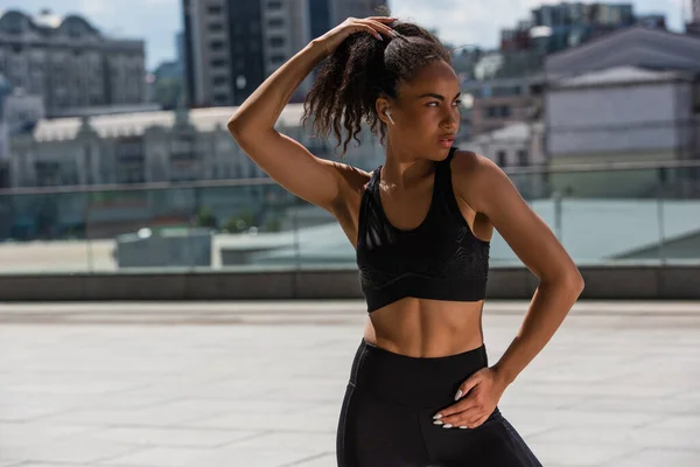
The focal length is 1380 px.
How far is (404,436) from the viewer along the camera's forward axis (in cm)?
333

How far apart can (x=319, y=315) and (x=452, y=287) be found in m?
11.8

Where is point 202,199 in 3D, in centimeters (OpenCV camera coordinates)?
(-187, -44, 1758)

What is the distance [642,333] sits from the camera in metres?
12.3

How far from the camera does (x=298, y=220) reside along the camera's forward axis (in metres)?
17.0

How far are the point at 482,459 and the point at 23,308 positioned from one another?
586 inches

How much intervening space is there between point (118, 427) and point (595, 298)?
8074 mm

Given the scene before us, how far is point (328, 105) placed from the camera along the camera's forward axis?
3.53 meters

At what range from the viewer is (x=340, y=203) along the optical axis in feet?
11.6

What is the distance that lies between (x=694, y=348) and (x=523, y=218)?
833cm

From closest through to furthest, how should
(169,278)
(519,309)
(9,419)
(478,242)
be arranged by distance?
(478,242) < (9,419) < (519,309) < (169,278)

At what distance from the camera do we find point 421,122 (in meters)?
3.25

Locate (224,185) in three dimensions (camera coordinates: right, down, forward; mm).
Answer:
(-1591, -614, 17562)

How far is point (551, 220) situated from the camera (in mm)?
15852

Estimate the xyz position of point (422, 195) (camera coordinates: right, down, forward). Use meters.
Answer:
(0.17, -0.09, 3.30)

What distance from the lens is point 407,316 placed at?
10.7 ft

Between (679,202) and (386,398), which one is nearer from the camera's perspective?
(386,398)

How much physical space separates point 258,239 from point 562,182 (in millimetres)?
3869

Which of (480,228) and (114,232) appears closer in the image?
(480,228)

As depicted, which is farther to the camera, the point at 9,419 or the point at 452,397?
the point at 9,419

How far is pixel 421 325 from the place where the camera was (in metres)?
3.27

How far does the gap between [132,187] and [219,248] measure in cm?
211

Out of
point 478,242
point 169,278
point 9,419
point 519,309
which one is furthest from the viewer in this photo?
point 169,278
